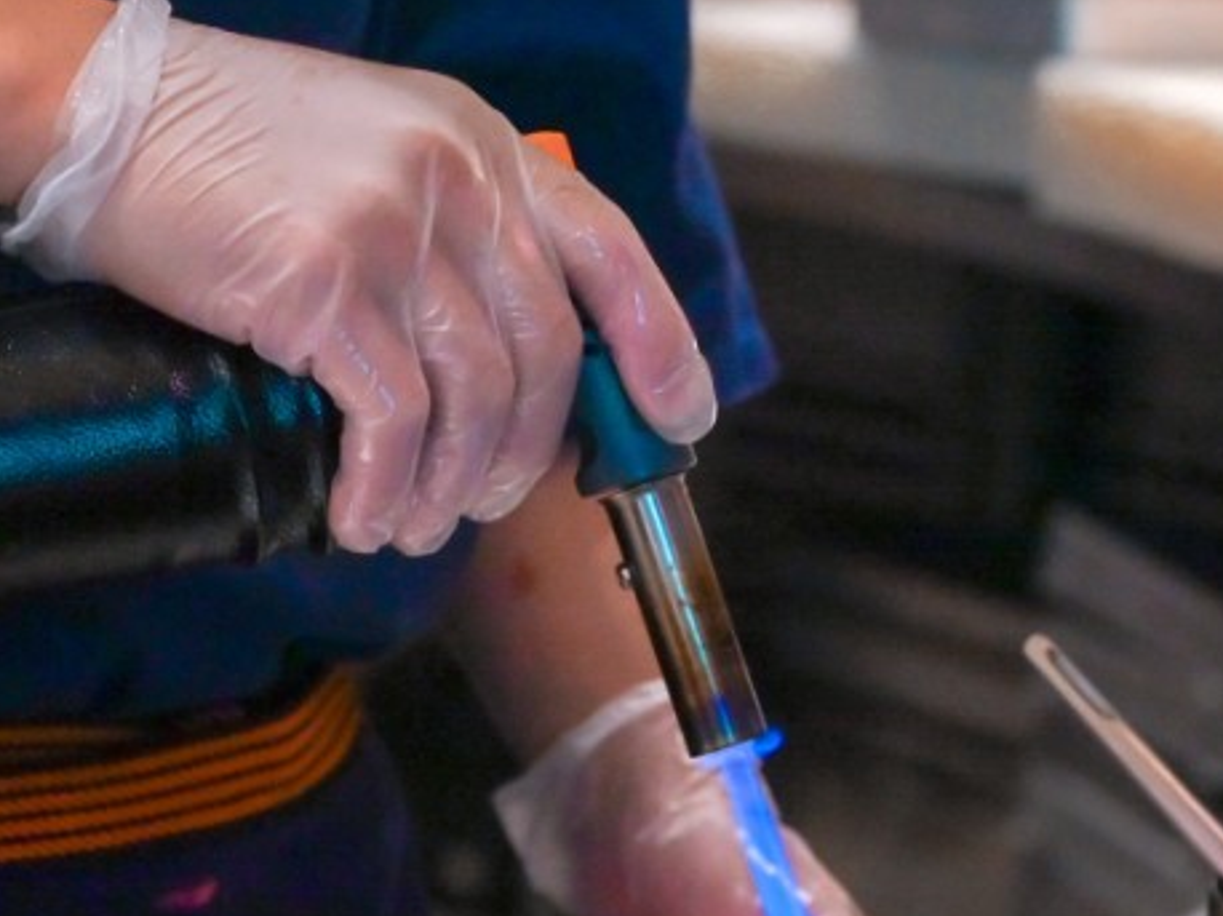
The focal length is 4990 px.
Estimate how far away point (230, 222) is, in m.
1.154
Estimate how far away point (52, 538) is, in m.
1.099
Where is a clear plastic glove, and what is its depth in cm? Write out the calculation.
Position in the image: (361, 257)
Opposite edges: (70, 94), (695, 436)
Size in pixels = √((695 − 70)² + (436 − 94)²) = 712 px
Real size ≈ 16.7 cm
Distance from the camera = focal length × real size ÷ size in pixels = 4990 × 16.7 ÷ 712 = 117.0 cm
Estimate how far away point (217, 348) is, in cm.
113.6
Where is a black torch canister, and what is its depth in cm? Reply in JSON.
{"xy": [78, 482], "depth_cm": 109.8}
